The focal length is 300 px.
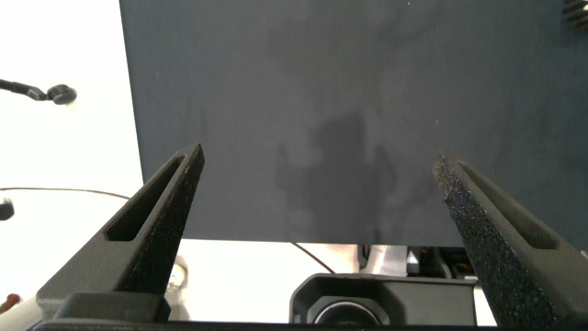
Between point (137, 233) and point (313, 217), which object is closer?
point (137, 233)

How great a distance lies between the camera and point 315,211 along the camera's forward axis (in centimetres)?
35.1

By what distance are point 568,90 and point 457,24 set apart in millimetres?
124

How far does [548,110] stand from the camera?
0.294 m

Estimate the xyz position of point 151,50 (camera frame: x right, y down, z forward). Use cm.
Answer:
(-16.6, -13.4, 34.4)

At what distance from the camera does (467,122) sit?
0.308 metres

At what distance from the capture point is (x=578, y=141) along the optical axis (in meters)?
0.294

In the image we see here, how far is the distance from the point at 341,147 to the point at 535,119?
0.195 meters

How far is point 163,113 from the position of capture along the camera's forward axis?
1.167 ft

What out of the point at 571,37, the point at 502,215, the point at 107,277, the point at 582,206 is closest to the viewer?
the point at 107,277

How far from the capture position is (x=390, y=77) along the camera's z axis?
0.312 meters

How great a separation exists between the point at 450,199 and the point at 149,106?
0.348m

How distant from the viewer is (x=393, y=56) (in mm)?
308

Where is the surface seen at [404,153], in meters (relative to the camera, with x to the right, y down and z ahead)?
(0.120, -0.013, 0.323)

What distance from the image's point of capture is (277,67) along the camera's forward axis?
1.076ft

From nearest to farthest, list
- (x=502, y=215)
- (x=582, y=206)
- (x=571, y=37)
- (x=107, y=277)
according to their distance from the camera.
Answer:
(x=107, y=277) < (x=502, y=215) < (x=571, y=37) < (x=582, y=206)

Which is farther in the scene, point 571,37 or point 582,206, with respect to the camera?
point 582,206

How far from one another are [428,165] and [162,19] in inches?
13.34

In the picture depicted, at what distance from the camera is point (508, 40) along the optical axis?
11.35 inches

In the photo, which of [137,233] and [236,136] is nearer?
[137,233]

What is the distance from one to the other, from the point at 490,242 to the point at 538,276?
18 millimetres

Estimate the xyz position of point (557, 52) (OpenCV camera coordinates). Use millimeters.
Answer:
(253, -108, 284)

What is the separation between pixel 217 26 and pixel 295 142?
15.5 cm
